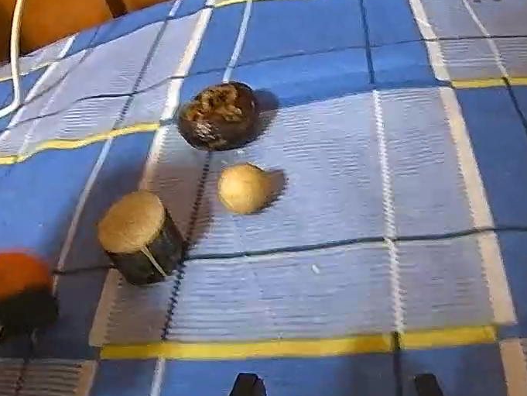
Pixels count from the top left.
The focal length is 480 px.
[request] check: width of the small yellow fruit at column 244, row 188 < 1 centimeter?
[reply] no
